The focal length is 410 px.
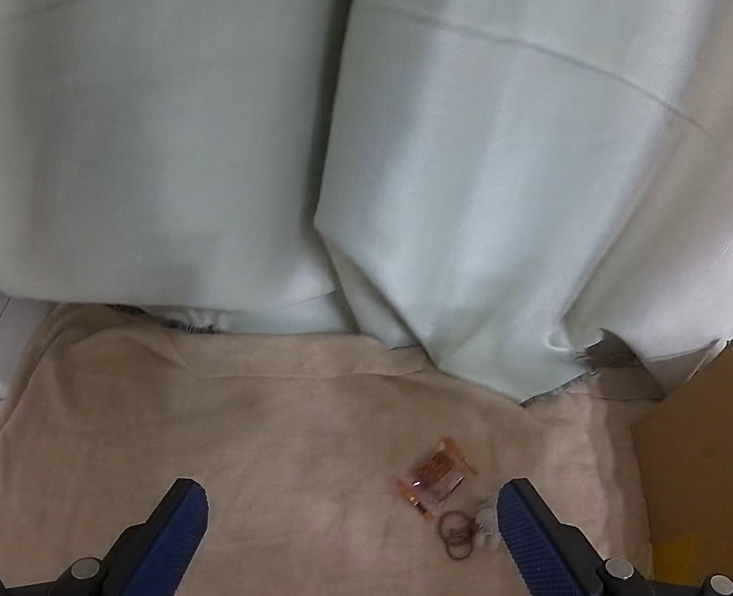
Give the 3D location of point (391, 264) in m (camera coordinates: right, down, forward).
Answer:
(0.016, -0.022, 0.271)

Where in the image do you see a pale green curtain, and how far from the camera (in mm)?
(344, 137), 198 mm

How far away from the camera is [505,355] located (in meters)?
0.400

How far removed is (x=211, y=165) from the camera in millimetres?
203

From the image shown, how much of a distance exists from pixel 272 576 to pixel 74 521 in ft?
0.553

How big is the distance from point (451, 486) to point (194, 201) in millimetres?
276

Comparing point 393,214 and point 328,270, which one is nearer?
point 393,214

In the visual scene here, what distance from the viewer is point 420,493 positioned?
29.3 centimetres

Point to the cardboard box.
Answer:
[730,490]

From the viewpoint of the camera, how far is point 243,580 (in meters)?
0.229

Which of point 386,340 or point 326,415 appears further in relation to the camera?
point 386,340

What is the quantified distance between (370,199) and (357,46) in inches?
3.63

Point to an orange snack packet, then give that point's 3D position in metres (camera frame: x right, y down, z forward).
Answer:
[435, 475], at (0.056, 0.138, 0.300)

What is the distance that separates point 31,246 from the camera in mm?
198

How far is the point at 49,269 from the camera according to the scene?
0.728 feet

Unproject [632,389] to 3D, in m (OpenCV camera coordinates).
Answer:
(0.316, 0.094, 0.402)

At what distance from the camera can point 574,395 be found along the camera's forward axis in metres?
0.387

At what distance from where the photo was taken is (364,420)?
335 mm

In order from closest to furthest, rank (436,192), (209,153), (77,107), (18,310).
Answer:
(77,107)
(209,153)
(436,192)
(18,310)

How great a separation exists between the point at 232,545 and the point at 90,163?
0.268 m

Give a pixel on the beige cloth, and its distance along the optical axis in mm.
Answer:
(277, 470), 293 mm
